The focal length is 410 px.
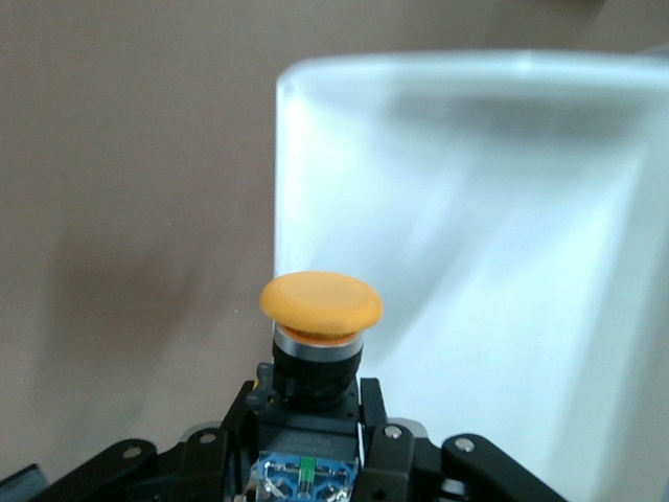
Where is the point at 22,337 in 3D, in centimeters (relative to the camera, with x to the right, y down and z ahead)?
(-32.8, 8.8, 41.8)

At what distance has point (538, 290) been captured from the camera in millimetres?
186

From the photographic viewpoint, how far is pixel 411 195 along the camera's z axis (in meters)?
0.176

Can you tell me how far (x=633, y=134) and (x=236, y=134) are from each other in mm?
303

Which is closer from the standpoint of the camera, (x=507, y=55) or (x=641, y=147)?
(x=641, y=147)

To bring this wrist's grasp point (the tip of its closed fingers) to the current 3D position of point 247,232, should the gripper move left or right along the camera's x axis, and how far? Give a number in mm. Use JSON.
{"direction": "left", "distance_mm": 77}

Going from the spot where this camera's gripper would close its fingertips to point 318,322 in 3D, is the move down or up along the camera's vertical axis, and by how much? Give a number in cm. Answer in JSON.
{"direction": "up", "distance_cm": 3.9}

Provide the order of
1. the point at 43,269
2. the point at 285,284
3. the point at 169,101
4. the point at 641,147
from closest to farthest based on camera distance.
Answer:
the point at 285,284, the point at 641,147, the point at 169,101, the point at 43,269

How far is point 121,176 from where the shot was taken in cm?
37.7

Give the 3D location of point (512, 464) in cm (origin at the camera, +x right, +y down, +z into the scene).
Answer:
(4.4, 5.3, 9.9)

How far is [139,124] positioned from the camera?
365 millimetres

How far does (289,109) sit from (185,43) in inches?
9.24

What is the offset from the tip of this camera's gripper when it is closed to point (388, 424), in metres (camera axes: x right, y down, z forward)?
(0.026, -0.008, -0.043)

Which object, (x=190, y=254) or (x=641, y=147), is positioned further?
(x=190, y=254)

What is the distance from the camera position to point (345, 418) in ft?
0.418

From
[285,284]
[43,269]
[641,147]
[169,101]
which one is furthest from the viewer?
[43,269]

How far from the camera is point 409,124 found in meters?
0.169

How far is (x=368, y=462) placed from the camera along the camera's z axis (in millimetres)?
95

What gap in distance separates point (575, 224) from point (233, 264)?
12.23 inches

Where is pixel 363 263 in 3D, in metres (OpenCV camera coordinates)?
(0.012, 0.005, 0.186)

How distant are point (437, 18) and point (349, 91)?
23.9 cm

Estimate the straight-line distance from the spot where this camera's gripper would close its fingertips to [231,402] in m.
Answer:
0.322

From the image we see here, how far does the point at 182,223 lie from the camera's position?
39.2cm

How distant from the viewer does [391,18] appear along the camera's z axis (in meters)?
0.349

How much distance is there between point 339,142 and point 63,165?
12.68 inches

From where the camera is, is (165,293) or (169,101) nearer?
(169,101)

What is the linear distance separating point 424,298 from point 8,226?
40.9cm
